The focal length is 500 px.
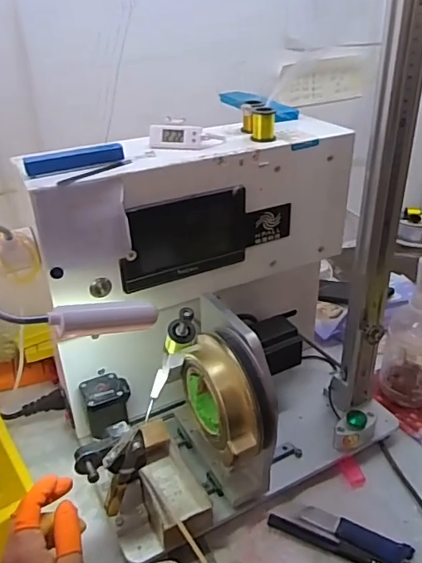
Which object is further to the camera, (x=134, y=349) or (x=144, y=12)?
(x=144, y=12)

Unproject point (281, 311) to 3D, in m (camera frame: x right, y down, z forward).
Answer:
(0.096, 0.041, 0.680)

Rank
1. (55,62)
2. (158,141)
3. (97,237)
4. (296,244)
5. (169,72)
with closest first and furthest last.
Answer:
(97,237) → (158,141) → (296,244) → (55,62) → (169,72)

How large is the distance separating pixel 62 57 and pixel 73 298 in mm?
372

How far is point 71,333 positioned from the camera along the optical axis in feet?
1.175

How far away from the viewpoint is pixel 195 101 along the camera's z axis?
2.480 feet

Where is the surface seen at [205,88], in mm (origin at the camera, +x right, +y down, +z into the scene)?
(-8, -297, 756)

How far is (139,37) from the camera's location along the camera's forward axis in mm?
693

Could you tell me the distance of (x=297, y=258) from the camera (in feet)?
1.905

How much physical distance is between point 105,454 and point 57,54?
50.9 cm

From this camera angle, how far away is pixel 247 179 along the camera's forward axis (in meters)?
0.494

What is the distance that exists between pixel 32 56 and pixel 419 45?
470mm

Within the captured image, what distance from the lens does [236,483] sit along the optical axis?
512 millimetres

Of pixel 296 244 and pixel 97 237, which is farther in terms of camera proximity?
pixel 296 244

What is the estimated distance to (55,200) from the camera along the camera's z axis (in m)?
0.417

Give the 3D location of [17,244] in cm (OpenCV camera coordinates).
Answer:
(-17.1, -3.3, 44.0)

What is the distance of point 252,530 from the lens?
0.507 metres

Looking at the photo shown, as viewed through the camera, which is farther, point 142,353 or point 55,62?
point 55,62

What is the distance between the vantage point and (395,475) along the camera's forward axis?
0.556 meters

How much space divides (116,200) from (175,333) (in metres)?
0.139

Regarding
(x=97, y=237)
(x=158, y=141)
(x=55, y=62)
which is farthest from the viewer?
(x=55, y=62)

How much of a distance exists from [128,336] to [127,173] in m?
0.210

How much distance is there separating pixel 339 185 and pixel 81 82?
383 mm
